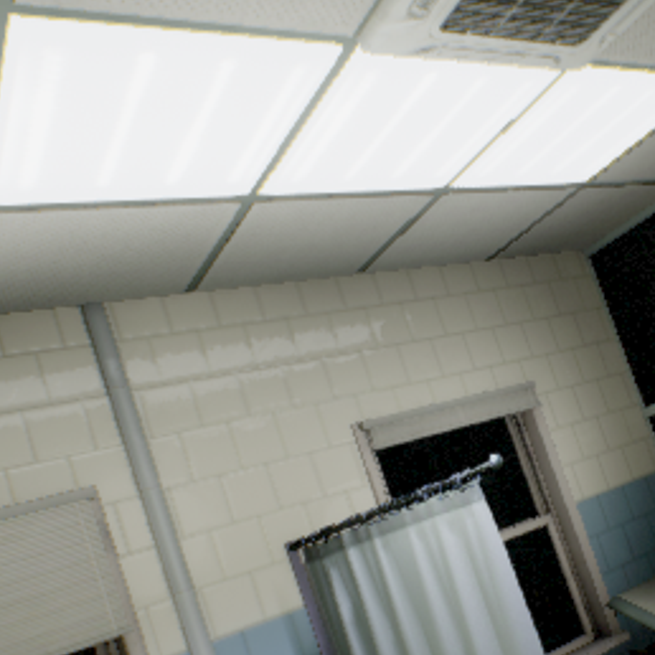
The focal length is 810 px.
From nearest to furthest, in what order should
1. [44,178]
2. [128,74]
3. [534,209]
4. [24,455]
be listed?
1. [128,74]
2. [44,178]
3. [24,455]
4. [534,209]

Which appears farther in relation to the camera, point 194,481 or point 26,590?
point 194,481

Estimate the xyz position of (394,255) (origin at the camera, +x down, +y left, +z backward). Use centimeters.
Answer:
(-39, -42, -474)

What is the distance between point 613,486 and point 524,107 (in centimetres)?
279

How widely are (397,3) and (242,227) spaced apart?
1.49 meters

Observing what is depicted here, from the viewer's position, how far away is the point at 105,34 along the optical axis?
2450 millimetres

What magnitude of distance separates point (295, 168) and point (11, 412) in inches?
65.6

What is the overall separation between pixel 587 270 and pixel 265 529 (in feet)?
10.2

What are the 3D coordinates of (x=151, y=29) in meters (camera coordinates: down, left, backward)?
(-0.79, 0.44, -2.49)

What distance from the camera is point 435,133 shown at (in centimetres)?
348

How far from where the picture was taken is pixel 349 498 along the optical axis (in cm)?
434

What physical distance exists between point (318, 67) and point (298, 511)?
2.25 metres

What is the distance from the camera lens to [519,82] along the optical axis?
3259mm

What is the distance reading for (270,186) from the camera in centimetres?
354

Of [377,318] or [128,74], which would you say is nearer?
[128,74]

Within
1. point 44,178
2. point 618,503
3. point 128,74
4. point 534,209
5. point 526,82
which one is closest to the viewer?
point 128,74

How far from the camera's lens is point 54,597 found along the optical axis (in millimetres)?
3580

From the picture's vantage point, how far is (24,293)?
387cm

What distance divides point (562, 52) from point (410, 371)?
7.37ft

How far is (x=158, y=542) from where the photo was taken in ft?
12.6

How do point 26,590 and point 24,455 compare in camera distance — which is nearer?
point 26,590

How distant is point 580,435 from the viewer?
517 centimetres

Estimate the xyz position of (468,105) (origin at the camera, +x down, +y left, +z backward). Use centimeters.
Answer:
(-86, -59, -333)
